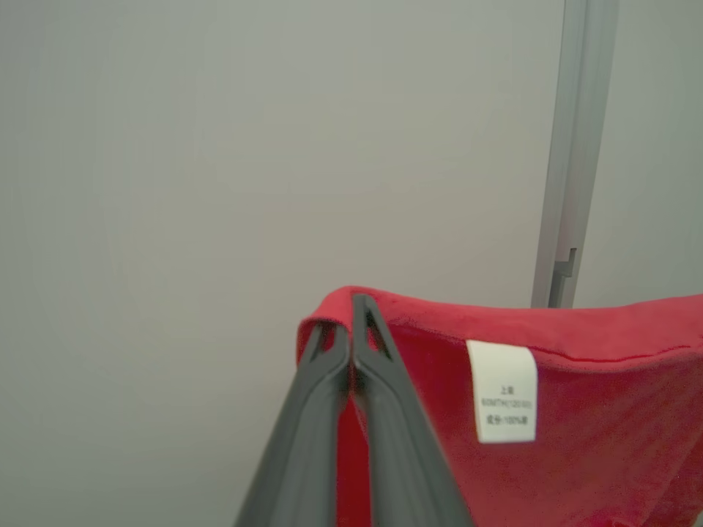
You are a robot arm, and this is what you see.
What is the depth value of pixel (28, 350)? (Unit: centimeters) 27 cm
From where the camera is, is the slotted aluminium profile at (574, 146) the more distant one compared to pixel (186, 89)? yes
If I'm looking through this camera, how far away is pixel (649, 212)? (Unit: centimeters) 47 cm
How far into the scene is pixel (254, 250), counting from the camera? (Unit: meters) 0.31 m
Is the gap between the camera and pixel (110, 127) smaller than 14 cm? no
